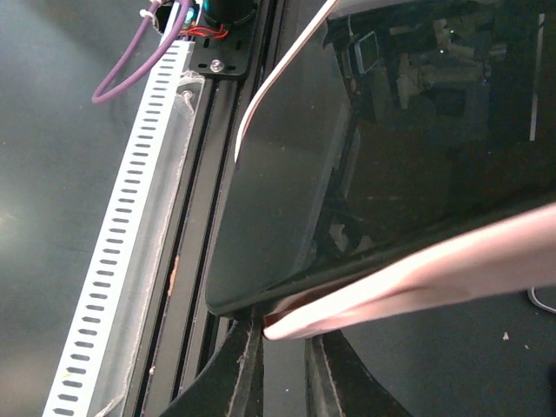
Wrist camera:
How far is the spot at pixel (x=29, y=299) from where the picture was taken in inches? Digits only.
12.9

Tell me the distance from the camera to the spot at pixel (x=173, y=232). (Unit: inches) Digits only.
13.6

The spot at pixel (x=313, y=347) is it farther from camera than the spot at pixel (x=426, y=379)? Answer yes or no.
No.

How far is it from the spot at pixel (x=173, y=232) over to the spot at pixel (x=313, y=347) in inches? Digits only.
11.6

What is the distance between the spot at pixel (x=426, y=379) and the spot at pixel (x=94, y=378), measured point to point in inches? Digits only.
11.5

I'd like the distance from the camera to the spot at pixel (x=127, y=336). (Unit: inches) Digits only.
12.3

